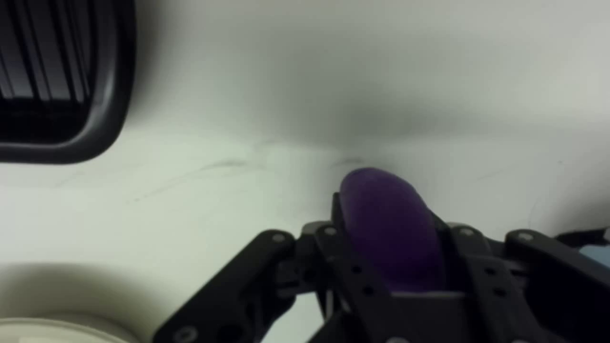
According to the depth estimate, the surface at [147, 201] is 21.1 cm from the camera.
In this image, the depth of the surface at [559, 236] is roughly 23.6 cm.
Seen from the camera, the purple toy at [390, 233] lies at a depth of 12.6 cm.
